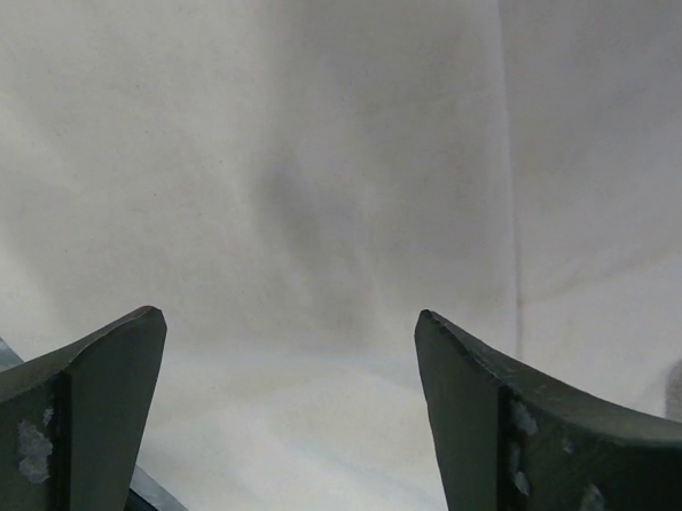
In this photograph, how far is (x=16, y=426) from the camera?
0.232 feet

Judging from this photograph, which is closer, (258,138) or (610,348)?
(258,138)

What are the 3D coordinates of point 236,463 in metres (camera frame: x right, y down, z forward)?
(-0.067, 0.134, 0.311)

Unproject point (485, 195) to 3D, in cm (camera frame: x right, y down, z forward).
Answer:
(6.2, -2.6, 21.9)

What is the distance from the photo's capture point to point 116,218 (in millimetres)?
211

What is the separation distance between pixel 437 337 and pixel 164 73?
0.138 m

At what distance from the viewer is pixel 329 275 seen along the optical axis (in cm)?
23.6

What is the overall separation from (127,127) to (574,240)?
0.202m

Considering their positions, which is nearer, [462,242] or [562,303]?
[462,242]

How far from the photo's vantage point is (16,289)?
22.7 centimetres

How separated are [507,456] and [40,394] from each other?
0.256 ft

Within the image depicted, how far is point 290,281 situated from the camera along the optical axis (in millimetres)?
236

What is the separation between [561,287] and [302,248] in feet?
0.426

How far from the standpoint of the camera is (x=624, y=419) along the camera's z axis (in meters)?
0.072

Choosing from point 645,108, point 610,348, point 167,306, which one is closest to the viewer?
point 645,108

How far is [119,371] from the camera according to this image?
0.362 feet

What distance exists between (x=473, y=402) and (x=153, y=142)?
0.158 metres

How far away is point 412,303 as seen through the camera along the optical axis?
0.815 feet

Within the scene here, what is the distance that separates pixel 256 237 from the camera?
0.727 feet

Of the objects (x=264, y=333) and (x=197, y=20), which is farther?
(x=264, y=333)

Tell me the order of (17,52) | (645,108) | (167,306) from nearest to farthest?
(17,52), (645,108), (167,306)

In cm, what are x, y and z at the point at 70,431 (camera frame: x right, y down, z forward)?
(-5.0, 3.2, 8.7)

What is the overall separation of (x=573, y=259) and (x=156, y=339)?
194 mm
